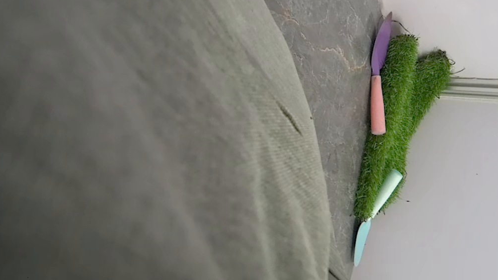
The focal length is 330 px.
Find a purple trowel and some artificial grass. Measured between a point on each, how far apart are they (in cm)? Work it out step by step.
Purple trowel: pixel (378, 118), depth: about 61.2 cm
Artificial grass: pixel (404, 106), depth: about 67.4 cm
Offset in the image plane: about 7.7 cm
Depth offset = 67.4 - 61.2 = 6.2 cm
Total distance = sqrt(offset in the image plane^2 + depth offset^2) = sqrt(7.7^2 + 6.2^2) = 9.9 cm
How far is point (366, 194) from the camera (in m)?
0.639
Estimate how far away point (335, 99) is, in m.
0.514
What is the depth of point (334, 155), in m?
0.543
